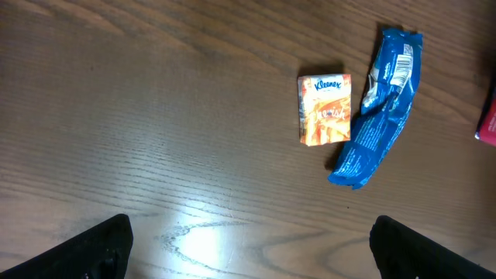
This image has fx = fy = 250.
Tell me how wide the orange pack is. 5.5 centimetres
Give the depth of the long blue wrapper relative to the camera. 26.8 centimetres
